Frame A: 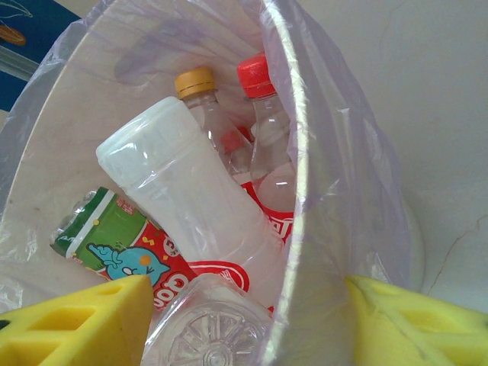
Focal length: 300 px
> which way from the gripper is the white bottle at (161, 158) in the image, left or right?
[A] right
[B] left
B
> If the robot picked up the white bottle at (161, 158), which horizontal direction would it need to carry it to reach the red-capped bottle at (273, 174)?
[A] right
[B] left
A
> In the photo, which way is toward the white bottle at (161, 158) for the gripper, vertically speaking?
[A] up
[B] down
A
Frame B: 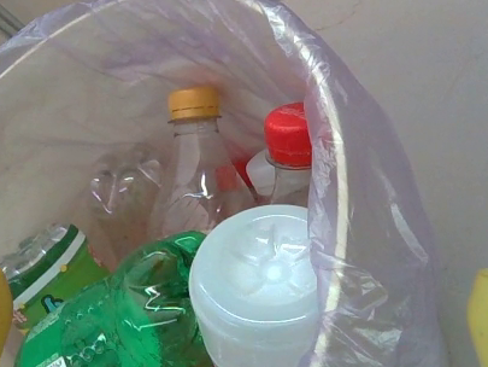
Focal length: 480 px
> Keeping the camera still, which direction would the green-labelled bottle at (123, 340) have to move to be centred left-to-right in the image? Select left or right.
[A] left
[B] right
B
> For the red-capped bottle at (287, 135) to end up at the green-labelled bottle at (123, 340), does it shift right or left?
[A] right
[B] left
B
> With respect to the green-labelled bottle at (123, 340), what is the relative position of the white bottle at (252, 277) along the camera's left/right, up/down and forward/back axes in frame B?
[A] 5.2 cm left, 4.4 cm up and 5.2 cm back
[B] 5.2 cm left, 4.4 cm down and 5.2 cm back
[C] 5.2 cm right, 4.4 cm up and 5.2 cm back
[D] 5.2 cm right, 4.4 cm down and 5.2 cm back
C
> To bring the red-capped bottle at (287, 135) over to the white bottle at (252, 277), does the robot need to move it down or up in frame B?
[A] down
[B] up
A
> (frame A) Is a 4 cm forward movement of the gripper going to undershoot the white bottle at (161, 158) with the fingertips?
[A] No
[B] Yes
B
